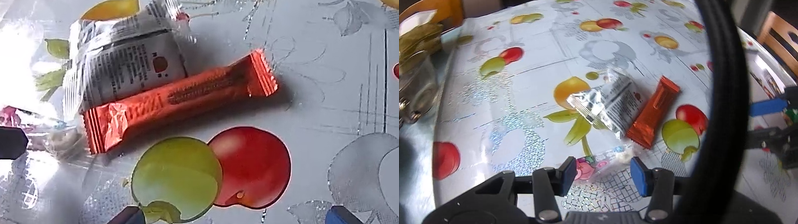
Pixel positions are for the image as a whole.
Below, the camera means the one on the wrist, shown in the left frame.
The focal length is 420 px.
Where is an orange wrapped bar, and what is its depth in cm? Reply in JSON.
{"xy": [179, 102], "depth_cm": 25.1}
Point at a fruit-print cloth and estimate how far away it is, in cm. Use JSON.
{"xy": [396, 76], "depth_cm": 26.7}
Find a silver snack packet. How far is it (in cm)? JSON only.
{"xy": [125, 60], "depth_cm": 26.4}
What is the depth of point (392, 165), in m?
0.230
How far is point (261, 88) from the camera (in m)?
0.259
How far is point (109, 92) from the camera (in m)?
0.262
